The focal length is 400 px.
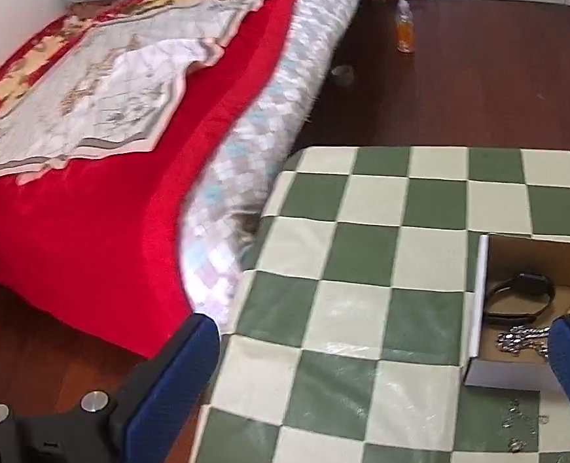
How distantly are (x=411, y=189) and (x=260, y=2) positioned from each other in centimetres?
72.9

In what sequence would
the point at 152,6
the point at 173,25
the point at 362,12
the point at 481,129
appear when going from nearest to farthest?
the point at 173,25
the point at 481,129
the point at 152,6
the point at 362,12

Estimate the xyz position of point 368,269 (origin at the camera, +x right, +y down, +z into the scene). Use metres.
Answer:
(0.089, 0.041, 0.423)

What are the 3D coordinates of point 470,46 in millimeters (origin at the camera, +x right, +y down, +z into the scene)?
(793, -823, 1500)

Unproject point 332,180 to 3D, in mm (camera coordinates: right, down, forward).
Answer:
(62, -66, 520)

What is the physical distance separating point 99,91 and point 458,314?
88.8 cm

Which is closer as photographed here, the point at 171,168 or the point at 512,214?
the point at 512,214

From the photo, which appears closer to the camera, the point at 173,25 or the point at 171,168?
the point at 171,168

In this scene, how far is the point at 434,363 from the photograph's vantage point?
0.34m

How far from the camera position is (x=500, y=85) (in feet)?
4.19

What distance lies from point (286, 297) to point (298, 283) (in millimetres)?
21

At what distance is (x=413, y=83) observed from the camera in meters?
1.40

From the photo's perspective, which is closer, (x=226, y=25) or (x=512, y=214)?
(x=512, y=214)

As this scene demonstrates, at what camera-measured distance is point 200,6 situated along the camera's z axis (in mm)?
1086

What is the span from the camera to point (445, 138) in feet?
3.82

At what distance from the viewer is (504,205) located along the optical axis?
1.387 ft

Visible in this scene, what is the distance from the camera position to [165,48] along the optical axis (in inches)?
32.27

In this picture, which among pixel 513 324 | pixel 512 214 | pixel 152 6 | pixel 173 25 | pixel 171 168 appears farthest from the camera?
pixel 152 6

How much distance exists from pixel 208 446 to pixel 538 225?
0.43 meters

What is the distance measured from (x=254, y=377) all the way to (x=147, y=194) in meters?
0.27

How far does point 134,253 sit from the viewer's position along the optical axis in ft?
1.63

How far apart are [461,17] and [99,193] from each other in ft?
6.38

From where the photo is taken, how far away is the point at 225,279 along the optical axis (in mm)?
495
